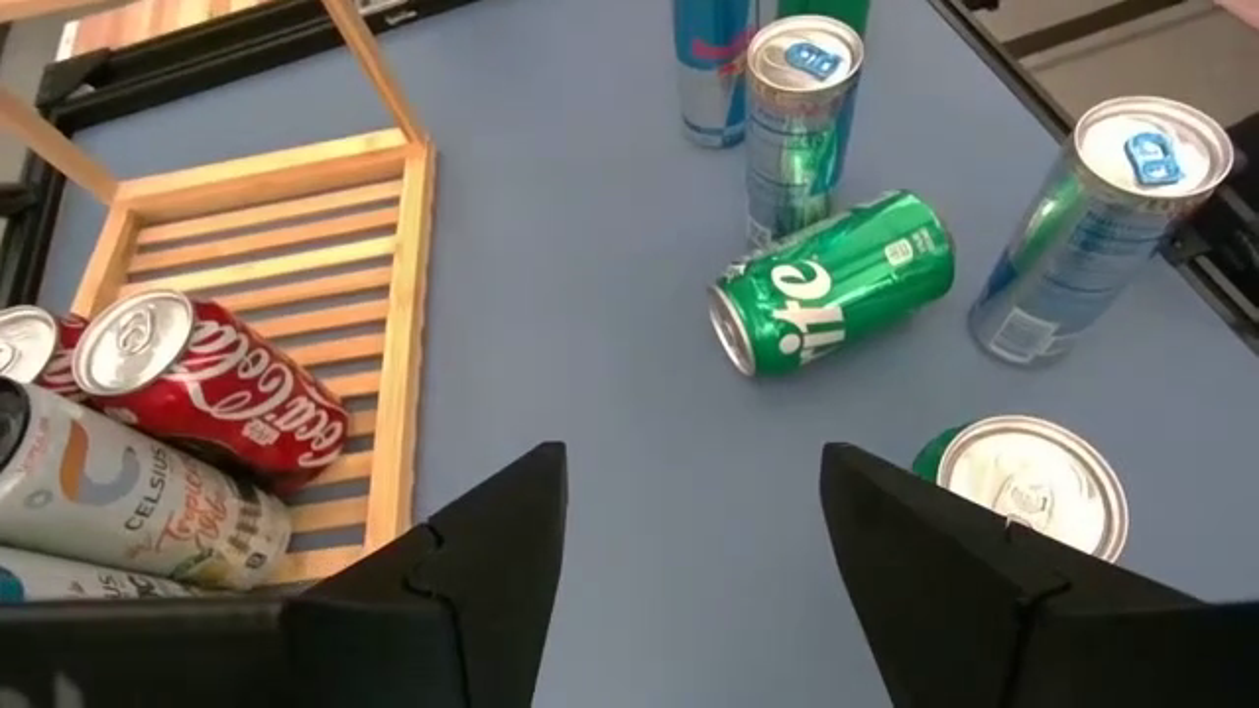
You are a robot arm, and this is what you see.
Query: In a left-right flipped copy of this picture, which side would the red Coca-Cola can @ (181, 372) be on relative to the green can @ (837, 282), right or left?
Result: right
Query: If the image were flipped so that left becomes right, which side of the silver-blue can @ (1143, 166) would the green can @ (837, 282) be on, right or left?
Result: right
Query: To grab the silver-blue can @ (1143, 166) from the side while staying clear of the red Coca-Cola can @ (181, 372), approach from its left or right side, camera's view?
Result: right
Query: In a NumPy image array indexed as img[row, col] with row 0 at the top, is the row index of the red Coca-Cola can @ (181, 372) smaller than that of the silver-blue can @ (1143, 166)?
Result: no
